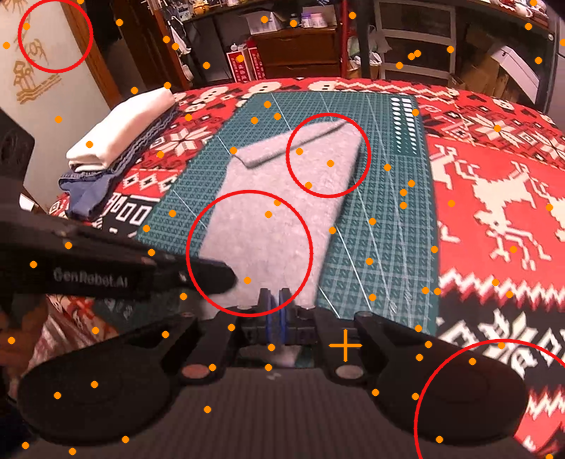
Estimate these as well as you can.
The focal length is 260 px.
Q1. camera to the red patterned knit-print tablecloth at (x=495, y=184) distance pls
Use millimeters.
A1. 208 mm

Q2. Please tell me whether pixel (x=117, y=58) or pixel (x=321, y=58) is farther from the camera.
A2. pixel (x=117, y=58)

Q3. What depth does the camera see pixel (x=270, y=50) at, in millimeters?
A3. 1254 mm

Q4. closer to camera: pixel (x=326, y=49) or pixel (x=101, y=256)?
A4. pixel (x=101, y=256)

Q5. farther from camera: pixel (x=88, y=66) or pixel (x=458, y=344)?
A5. pixel (x=88, y=66)

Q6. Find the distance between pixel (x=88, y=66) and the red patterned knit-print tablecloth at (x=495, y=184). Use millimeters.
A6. 1664 mm

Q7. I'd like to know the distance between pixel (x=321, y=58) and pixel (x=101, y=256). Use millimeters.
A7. 1471 mm

